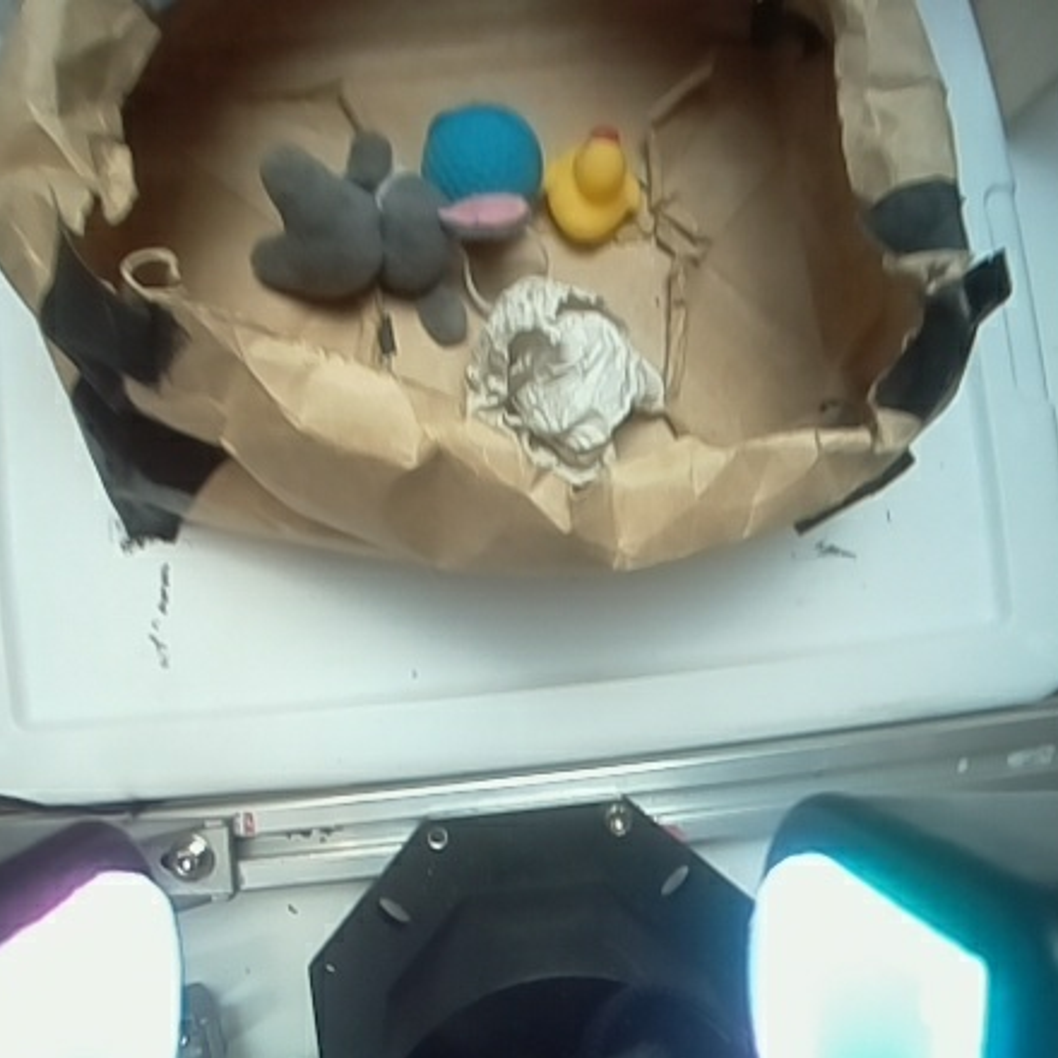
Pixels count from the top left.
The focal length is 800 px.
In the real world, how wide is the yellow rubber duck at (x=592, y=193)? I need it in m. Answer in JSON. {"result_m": 0.030}
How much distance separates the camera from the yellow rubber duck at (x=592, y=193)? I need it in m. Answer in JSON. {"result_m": 0.266}
